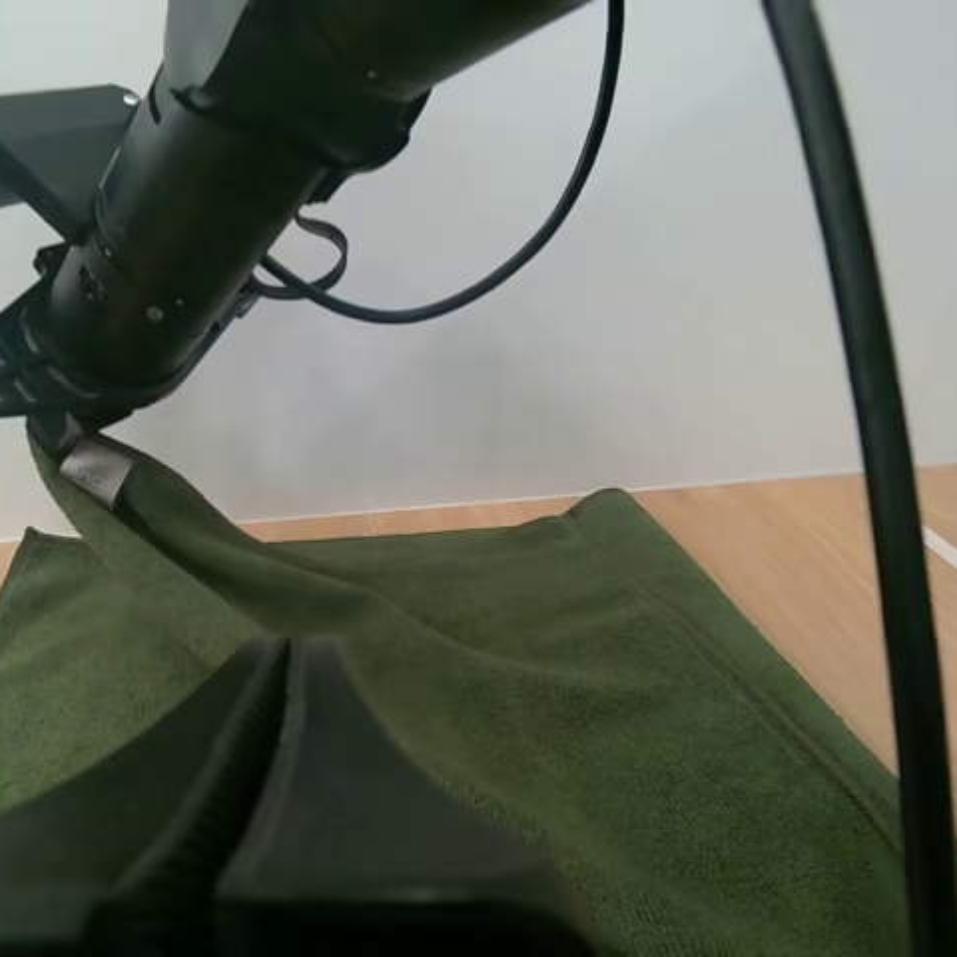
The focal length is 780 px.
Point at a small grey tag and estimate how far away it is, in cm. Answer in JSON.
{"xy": [94, 467], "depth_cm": 34.3}
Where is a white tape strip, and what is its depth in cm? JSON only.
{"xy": [946, 547], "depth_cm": 41.0}
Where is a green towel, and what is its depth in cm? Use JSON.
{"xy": [555, 666], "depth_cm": 35.0}
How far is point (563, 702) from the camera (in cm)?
32.9
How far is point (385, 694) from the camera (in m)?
0.341
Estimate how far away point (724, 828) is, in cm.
26.7
